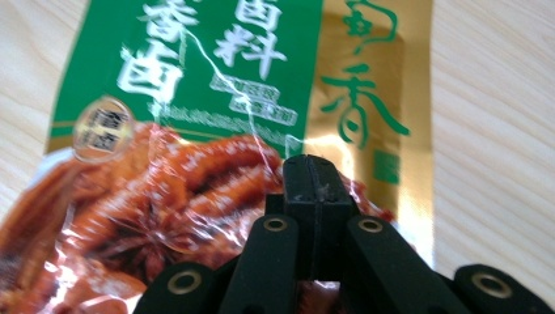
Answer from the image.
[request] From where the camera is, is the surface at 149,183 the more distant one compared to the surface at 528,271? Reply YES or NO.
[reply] NO
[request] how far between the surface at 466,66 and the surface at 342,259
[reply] 14.1 centimetres
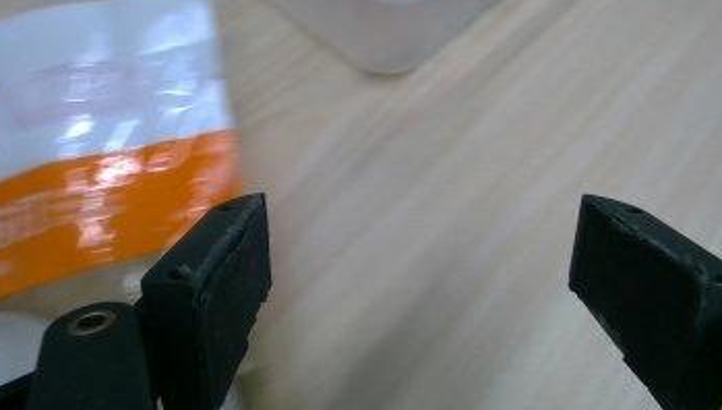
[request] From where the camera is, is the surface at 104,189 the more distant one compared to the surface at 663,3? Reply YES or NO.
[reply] NO
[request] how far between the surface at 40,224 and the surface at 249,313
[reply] 9.8 centimetres
